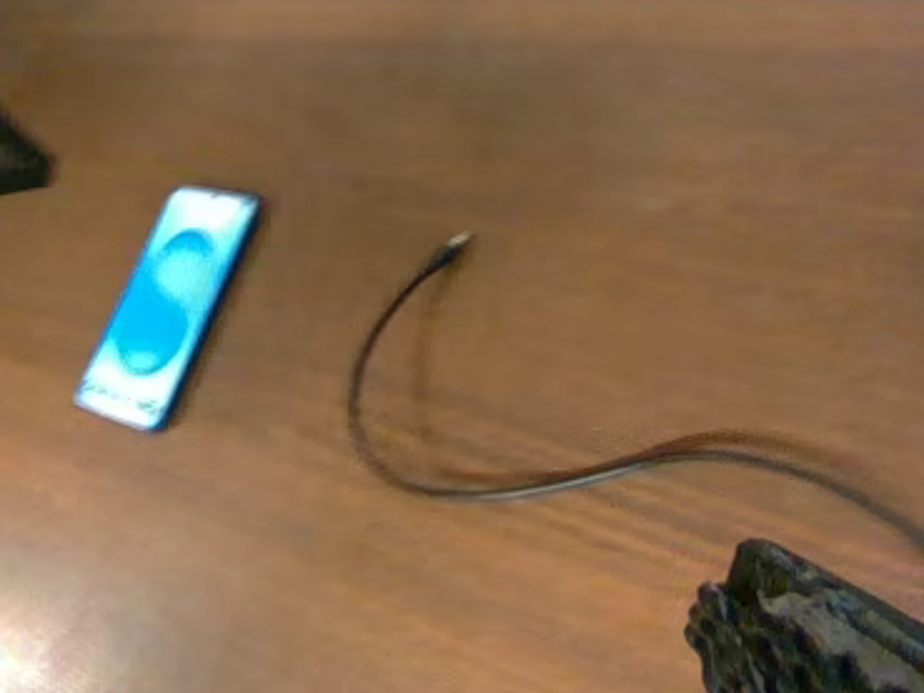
Moving forward 55cm along where it's aimed, does the hand stay short of the phone at [143, 356]? Return JSON.
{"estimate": false}
So is the phone at [143, 356] left of the fingers, or right of them? Return JSON.
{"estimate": "left"}
